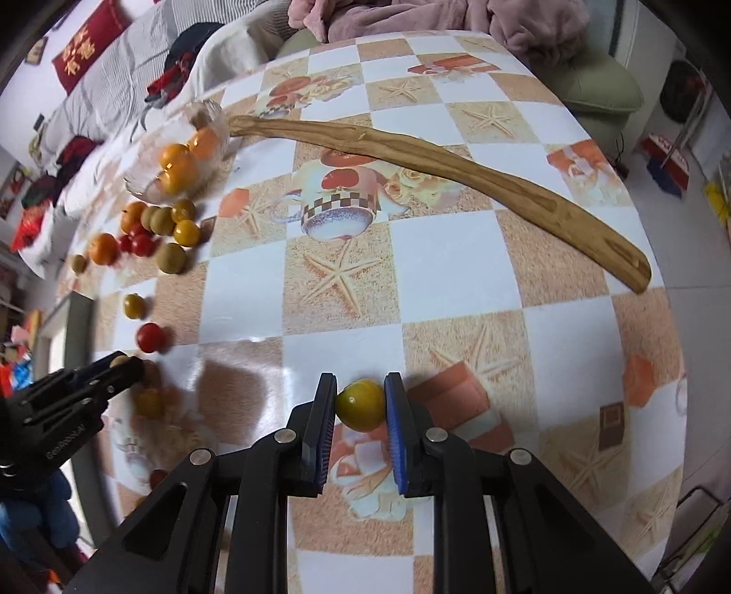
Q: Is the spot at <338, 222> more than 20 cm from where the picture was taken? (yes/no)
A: no
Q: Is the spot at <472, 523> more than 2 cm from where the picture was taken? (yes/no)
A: yes
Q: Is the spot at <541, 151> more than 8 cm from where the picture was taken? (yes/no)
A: yes
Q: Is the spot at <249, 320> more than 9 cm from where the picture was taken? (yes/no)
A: yes
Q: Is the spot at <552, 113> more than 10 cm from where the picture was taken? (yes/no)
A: yes
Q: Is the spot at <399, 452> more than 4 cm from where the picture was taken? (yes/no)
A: yes
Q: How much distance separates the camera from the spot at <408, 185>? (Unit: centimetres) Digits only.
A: 16.8
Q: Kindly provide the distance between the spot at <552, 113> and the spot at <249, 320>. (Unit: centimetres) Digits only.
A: 30.7
